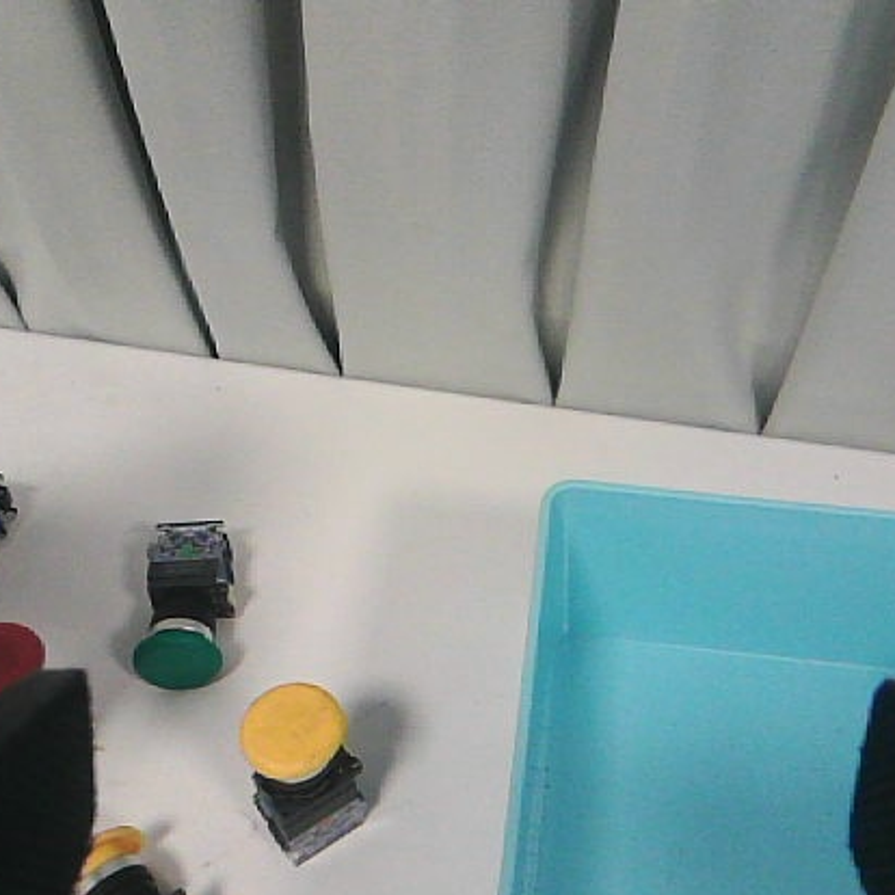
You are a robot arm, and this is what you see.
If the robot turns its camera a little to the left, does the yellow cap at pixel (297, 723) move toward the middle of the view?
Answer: yes
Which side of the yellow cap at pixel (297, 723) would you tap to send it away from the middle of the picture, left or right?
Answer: right
